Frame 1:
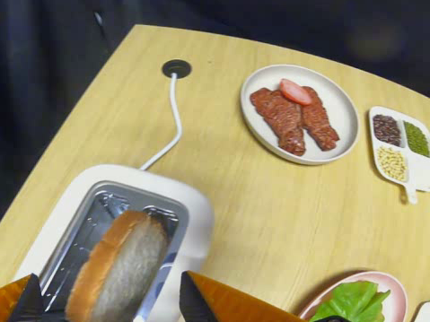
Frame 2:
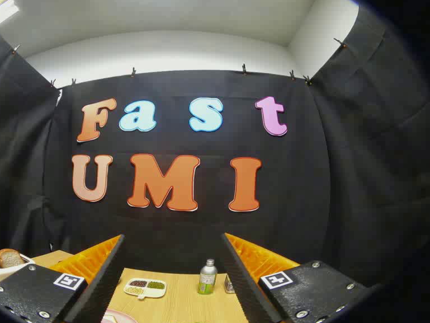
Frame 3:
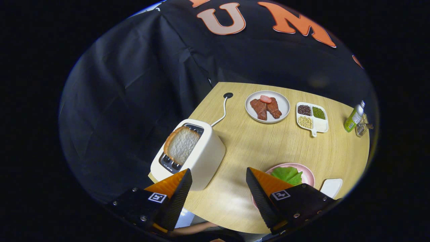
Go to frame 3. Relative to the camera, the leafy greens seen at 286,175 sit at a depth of 24 cm.
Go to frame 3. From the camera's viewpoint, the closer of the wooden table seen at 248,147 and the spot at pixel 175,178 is the spot at pixel 175,178.
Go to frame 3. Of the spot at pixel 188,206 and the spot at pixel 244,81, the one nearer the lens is the spot at pixel 188,206.
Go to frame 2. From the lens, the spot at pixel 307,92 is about 116 cm away.
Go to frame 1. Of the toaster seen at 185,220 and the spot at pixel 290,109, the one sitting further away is the spot at pixel 290,109.
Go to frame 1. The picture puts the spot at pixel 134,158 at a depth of 41 cm.
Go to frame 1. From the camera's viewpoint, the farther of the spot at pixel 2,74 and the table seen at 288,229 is the spot at pixel 2,74.
